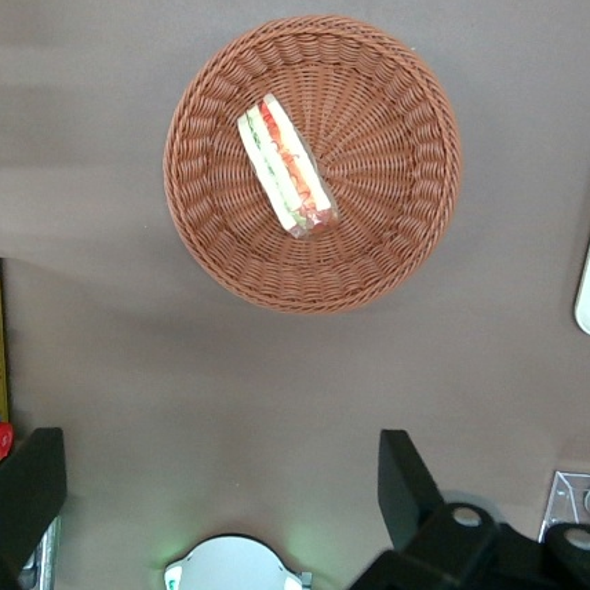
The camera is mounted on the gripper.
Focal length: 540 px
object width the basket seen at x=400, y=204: 0.29 m
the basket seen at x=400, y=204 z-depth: 0.57 m
